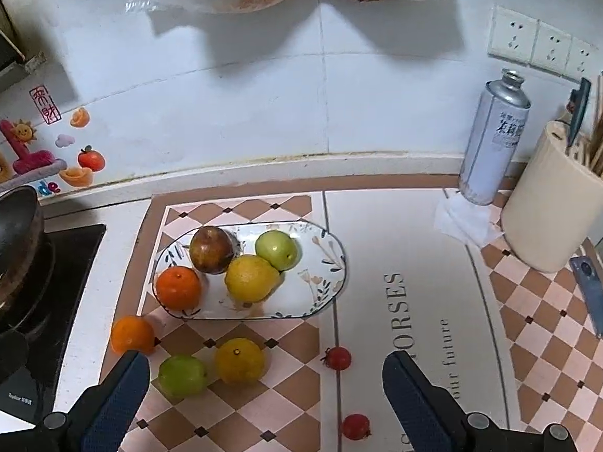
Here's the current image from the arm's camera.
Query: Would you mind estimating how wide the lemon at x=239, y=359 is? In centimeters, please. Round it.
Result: 6 cm
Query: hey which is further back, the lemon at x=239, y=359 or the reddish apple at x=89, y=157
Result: the reddish apple
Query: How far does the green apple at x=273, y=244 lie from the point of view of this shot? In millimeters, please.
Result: 429 mm
